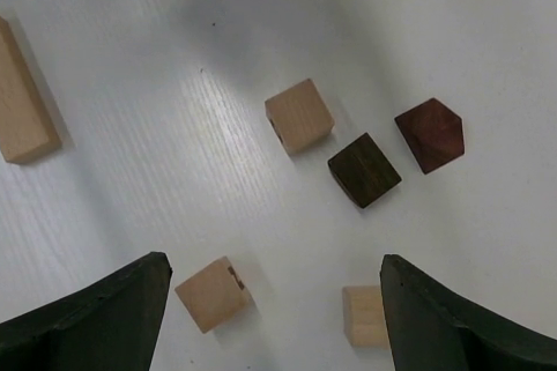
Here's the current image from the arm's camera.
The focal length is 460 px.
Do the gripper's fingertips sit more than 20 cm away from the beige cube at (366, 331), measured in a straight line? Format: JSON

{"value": false}

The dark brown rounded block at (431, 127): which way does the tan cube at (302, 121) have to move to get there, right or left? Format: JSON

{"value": "right"}

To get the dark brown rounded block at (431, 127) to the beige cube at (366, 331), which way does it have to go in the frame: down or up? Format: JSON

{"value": "down"}

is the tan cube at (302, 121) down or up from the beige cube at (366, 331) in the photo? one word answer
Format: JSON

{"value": "up"}

